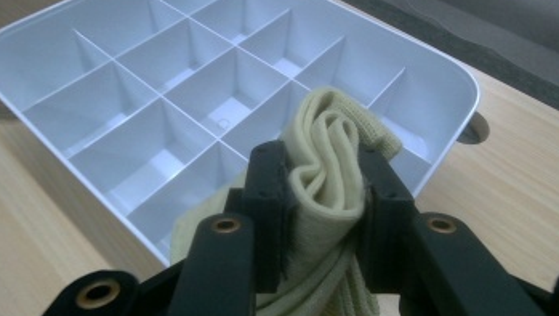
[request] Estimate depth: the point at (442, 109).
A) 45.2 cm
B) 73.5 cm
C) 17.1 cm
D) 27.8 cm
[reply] D)
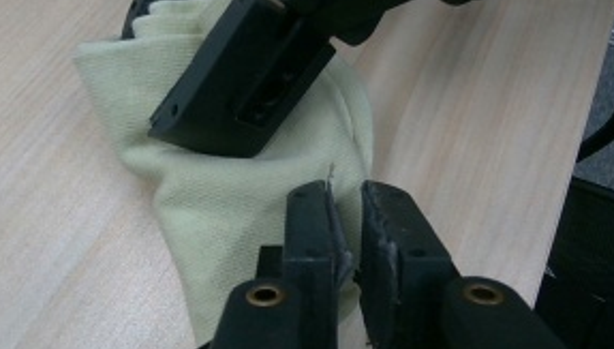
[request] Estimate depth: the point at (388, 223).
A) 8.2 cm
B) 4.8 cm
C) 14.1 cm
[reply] A)
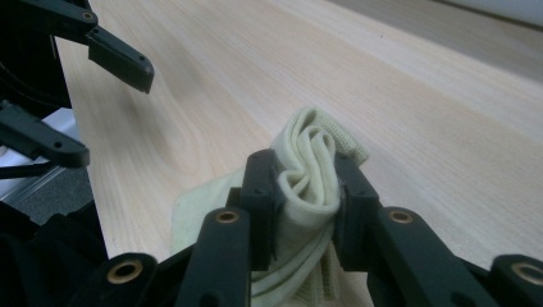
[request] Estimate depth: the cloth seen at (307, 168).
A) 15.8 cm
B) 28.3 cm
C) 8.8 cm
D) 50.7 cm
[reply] C)
